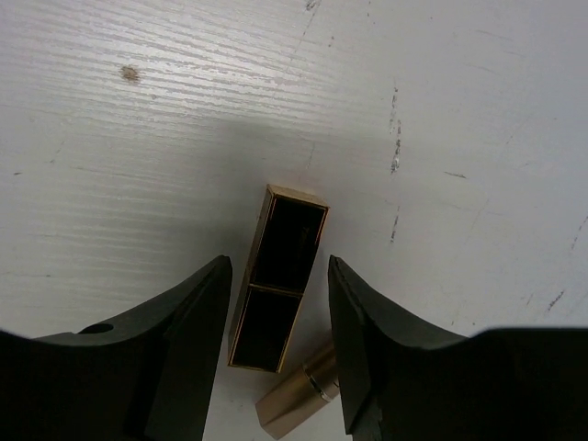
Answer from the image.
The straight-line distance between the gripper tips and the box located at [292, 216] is 25 mm.
